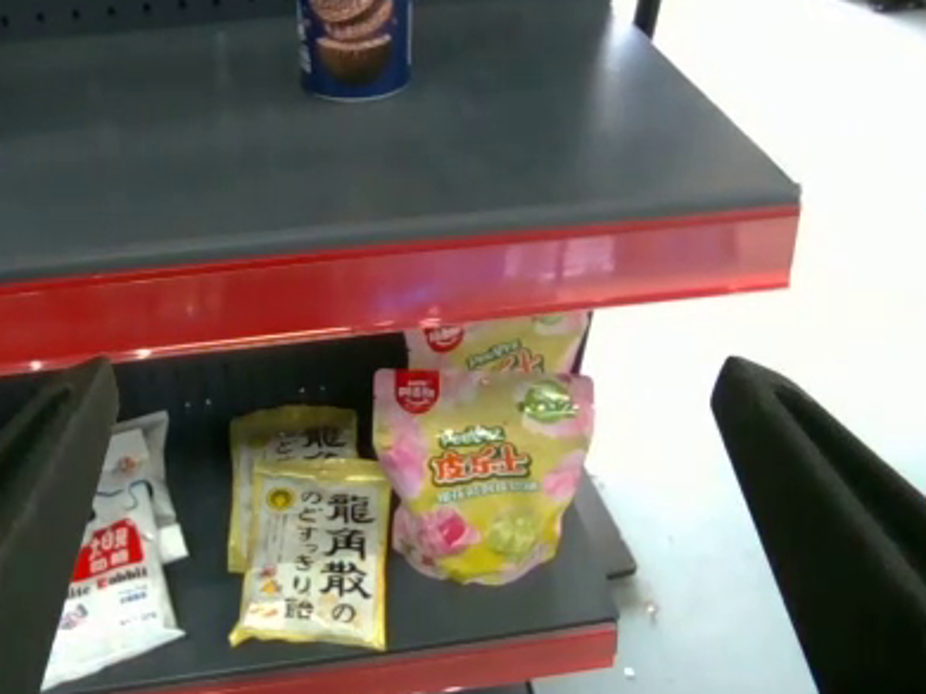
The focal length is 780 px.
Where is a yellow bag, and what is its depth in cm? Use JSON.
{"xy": [314, 581], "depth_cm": 68.7}
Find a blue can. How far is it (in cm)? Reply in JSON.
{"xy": [345, 43], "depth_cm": 42.2}
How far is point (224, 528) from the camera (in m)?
0.749
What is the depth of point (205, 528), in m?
0.747
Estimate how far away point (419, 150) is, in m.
0.398
